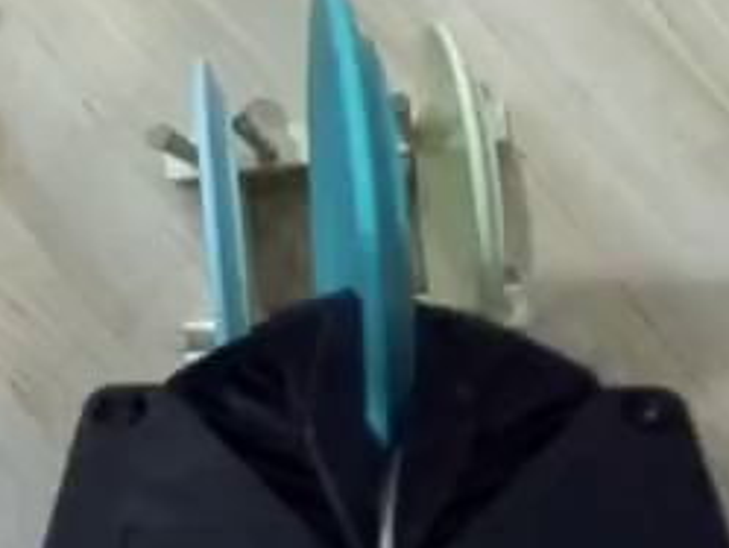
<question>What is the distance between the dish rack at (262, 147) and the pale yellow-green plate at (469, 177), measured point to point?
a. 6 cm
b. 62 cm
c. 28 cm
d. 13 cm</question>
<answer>d</answer>
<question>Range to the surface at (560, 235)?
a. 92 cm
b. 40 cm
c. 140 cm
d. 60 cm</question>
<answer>b</answer>
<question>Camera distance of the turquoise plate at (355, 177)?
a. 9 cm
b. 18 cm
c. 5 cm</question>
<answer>b</answer>
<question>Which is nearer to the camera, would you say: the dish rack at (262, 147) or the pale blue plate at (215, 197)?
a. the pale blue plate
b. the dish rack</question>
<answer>a</answer>
